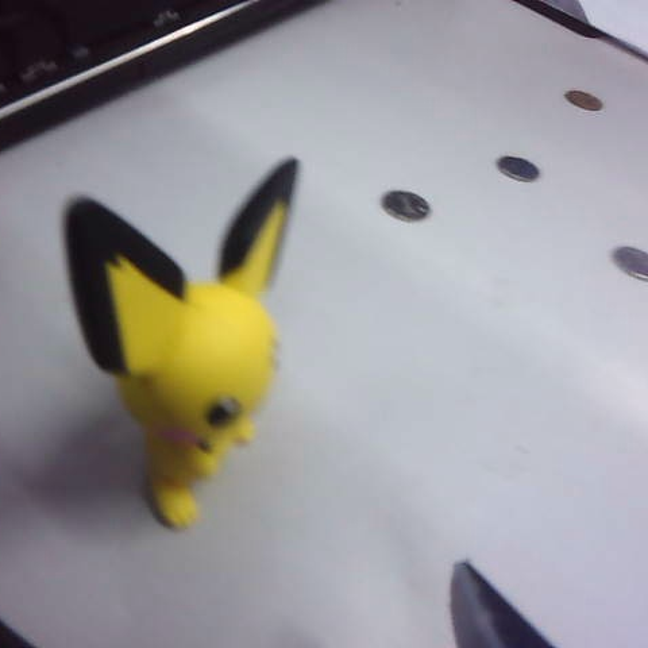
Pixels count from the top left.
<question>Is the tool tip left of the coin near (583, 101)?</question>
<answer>yes</answer>
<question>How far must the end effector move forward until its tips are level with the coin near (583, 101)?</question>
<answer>28.7 centimetres along the approach axis.</answer>
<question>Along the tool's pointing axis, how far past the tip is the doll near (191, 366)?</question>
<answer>2.2 centimetres in the pointing direction.</answer>
